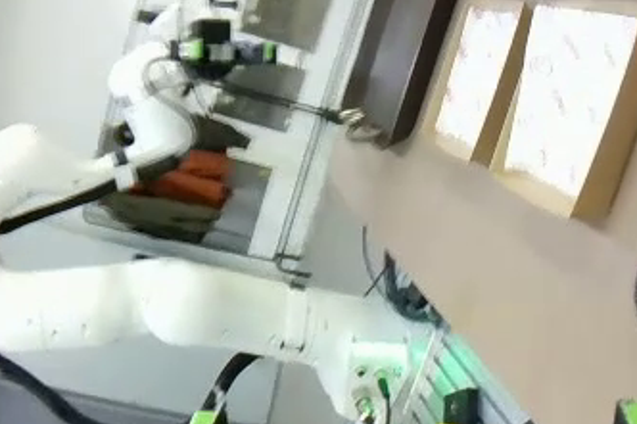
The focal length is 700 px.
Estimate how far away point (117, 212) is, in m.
3.938
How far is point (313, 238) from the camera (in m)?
4.360
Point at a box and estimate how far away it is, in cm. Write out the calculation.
Location: (593, 56)
Edge pixels: (549, 210), (606, 4)
Apparent size = √((606 − 549)² + (210 − 4)²) = 214 px
True size ≈ 15.1 cm
Distance = focal length × true size / apparent size = 700 × 15.1 / 214 = 49.4 cm
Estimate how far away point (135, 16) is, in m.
3.798
